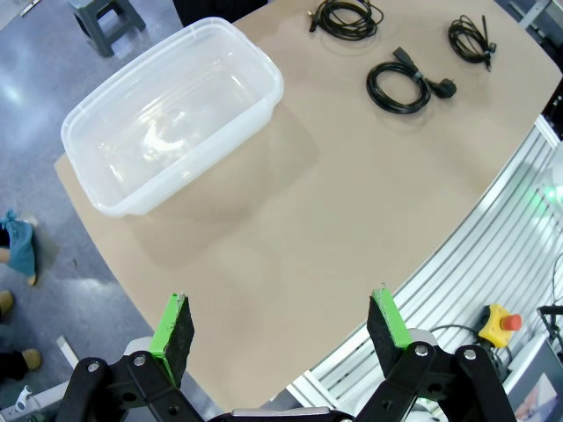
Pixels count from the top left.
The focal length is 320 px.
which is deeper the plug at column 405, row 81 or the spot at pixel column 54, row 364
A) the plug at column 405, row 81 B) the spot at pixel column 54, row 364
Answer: B
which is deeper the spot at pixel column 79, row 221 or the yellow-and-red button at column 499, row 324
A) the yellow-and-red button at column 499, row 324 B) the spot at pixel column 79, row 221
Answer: B
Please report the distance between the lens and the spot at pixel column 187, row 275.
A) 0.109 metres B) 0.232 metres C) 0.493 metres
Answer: C
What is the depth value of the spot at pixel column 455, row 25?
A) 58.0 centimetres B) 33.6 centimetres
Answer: A
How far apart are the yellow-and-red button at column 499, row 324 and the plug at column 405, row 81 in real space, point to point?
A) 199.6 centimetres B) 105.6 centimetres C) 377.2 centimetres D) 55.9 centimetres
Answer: D
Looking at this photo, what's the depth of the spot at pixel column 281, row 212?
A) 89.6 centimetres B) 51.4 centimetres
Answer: B
